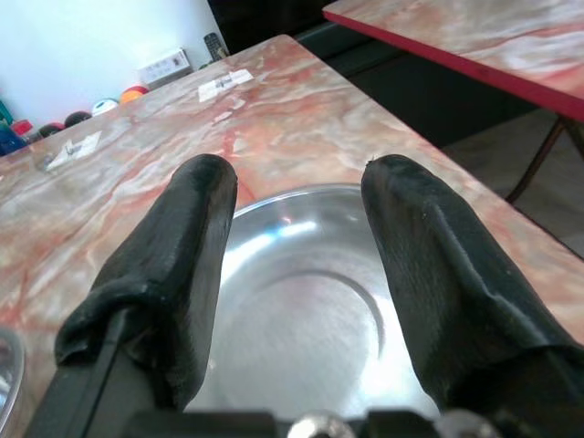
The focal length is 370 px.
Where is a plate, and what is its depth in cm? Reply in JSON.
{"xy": [308, 338], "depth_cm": 20.1}
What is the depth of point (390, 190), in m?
0.082
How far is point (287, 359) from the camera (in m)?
0.196
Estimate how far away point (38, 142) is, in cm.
82.8
